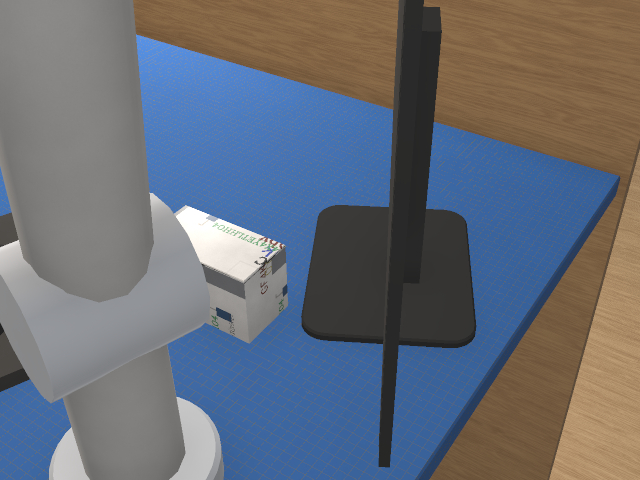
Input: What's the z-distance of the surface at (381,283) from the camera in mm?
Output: 805
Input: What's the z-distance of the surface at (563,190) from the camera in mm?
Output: 958
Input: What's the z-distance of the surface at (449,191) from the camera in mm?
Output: 958
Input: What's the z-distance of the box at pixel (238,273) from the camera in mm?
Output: 712
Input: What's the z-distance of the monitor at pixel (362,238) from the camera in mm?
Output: 867
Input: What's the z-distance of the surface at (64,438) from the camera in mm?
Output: 619
